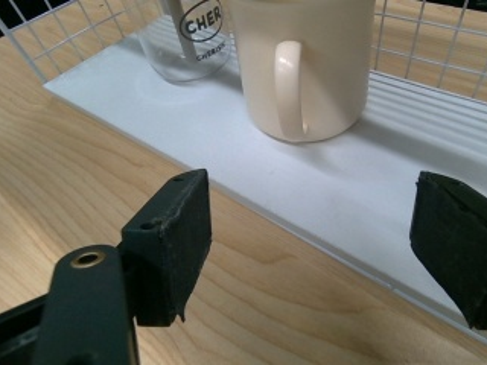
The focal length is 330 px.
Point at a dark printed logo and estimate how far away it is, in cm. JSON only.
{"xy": [200, 23], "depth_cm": 23.8}
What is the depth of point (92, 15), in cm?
42.4
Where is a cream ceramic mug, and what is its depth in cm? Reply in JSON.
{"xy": [303, 38], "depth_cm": 16.2}
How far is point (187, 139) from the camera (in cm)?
23.6
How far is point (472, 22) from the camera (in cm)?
32.4
